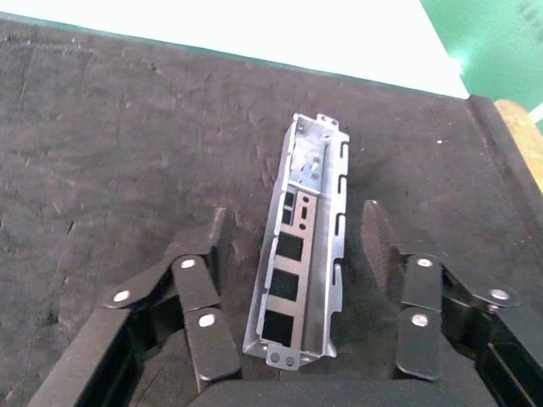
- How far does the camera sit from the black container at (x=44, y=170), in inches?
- Depth: 7.4 inches.
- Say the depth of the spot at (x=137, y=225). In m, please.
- 0.188 metres from the camera.
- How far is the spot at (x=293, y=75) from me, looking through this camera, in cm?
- The camera is 26.5 centimetres from the spot at (x=293, y=75).
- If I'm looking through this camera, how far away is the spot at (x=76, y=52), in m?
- 0.223 metres.
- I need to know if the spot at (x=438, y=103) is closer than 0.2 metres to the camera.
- No
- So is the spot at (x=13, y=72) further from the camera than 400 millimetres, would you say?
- No
